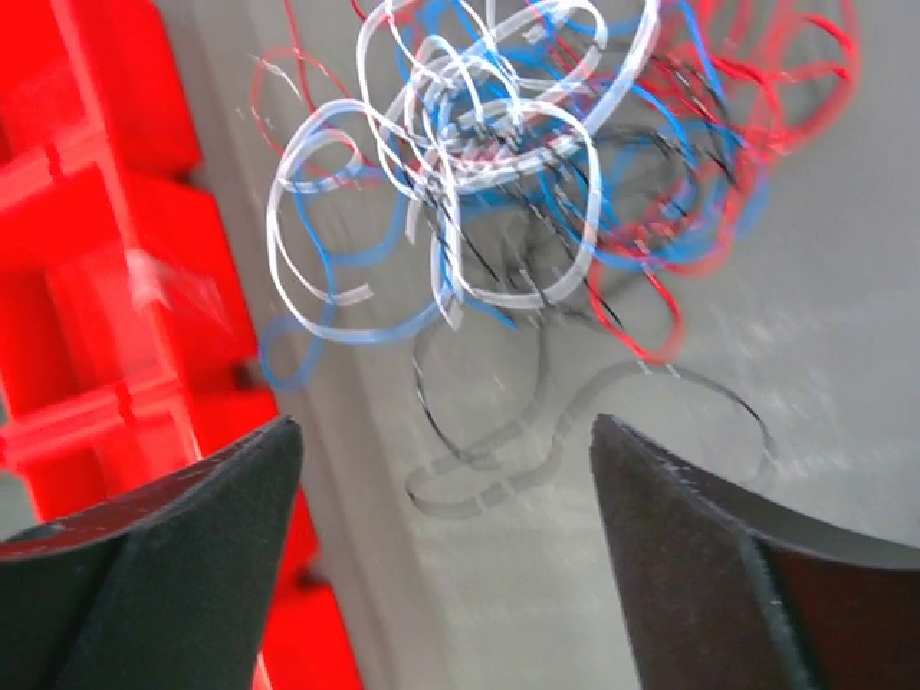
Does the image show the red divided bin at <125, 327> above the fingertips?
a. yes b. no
a
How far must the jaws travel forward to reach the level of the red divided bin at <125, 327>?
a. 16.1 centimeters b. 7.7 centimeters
a
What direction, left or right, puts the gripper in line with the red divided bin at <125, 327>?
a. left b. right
a
